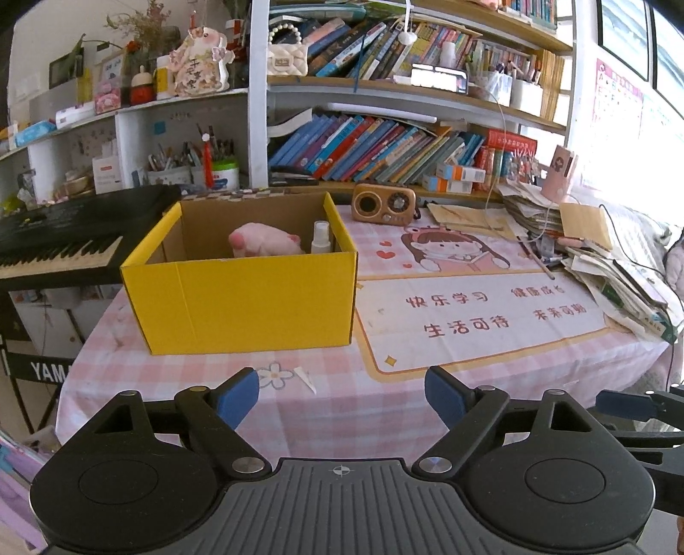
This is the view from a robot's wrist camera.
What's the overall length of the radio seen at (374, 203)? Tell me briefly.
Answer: Somewhere around 137 mm.
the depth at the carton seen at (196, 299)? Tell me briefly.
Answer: It's about 290 mm away.
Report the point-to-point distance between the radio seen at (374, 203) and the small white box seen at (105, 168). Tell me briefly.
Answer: I get 795 mm.
